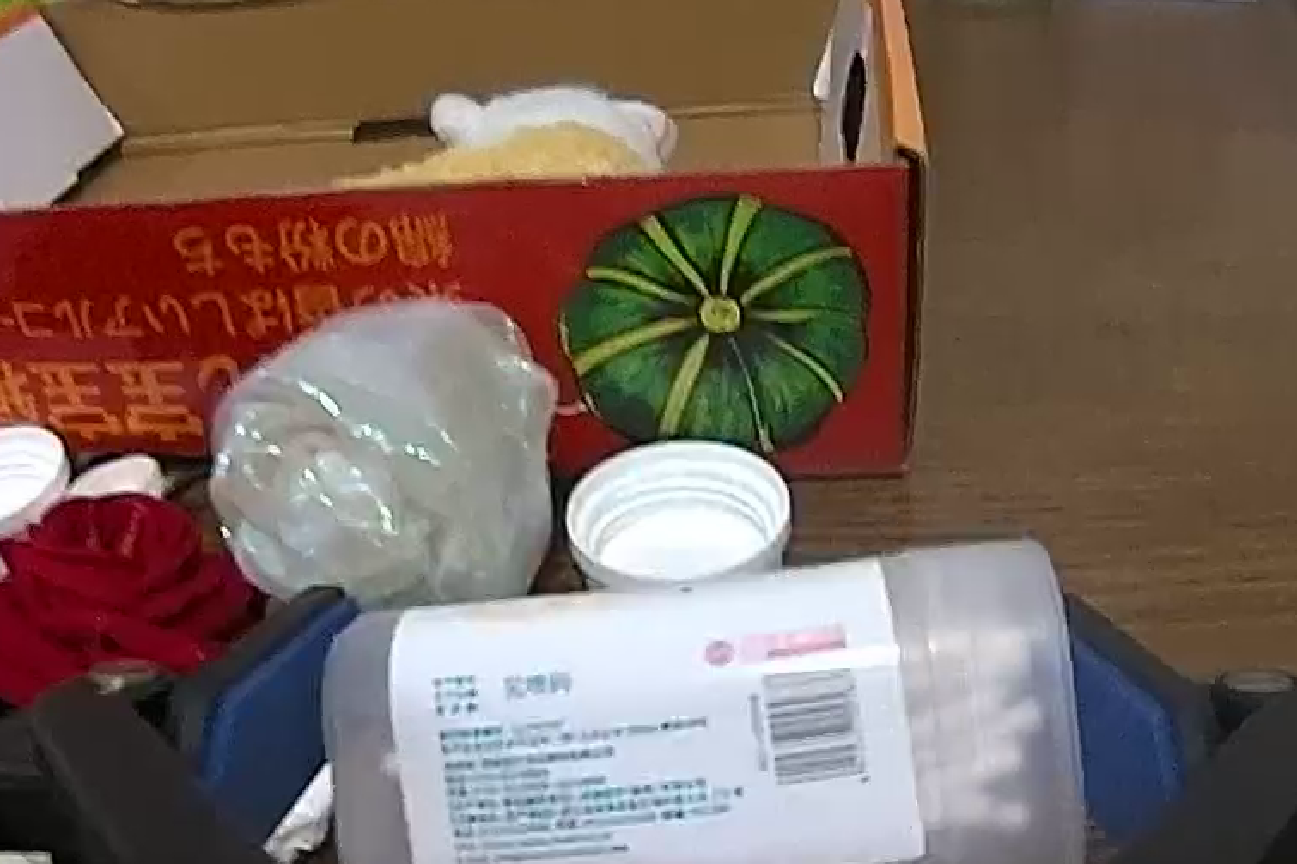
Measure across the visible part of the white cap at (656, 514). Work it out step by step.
True span ≈ 4.2 cm
Edges: (567, 518), (791, 509)
Apparent span = √((791 − 567)² + (518 − 509)²) = 224 px
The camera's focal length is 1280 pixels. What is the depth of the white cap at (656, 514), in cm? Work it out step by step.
Depth = focal length × true span ÷ apparent span = 1280 × 4.2 ÷ 224 = 24.0 cm
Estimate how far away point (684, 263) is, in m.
0.24
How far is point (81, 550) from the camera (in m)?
0.20
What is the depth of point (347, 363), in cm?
20.9
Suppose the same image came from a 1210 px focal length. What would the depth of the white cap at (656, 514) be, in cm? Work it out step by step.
Depth = focal length × true span ÷ apparent span = 1210 × 4.2 ÷ 224 = 22.7 cm
